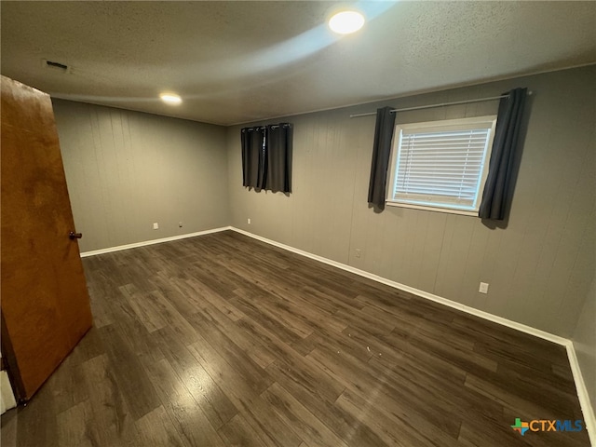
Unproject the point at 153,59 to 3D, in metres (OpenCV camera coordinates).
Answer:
(-1.18, -1.34, 1.86)

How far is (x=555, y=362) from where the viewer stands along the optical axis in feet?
5.97

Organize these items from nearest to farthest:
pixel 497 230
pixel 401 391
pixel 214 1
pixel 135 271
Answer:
pixel 214 1
pixel 401 391
pixel 497 230
pixel 135 271

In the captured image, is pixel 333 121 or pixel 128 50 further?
pixel 333 121

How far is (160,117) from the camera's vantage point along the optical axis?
402cm

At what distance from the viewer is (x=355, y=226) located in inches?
128

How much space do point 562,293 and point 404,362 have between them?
1.55 m

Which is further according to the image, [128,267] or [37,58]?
[128,267]

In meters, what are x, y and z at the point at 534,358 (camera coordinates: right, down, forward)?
(1.92, 1.10, 1.85)

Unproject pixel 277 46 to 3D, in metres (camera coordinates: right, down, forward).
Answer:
(-0.15, -1.26, 1.62)

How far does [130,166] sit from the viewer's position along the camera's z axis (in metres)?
3.83

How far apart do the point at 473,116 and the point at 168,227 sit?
16.1 feet

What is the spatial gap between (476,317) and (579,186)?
4.75 ft

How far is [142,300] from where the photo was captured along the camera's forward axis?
2471 millimetres

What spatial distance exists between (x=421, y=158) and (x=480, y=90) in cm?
75

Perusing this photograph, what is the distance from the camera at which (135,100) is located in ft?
10.2

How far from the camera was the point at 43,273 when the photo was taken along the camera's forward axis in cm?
153

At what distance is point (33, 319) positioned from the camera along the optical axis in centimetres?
144

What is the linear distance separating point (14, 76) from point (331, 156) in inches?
139

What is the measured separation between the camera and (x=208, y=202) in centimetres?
494

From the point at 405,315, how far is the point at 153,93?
12.7ft

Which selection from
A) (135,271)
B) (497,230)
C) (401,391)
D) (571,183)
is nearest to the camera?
(401,391)

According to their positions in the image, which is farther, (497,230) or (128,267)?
(128,267)
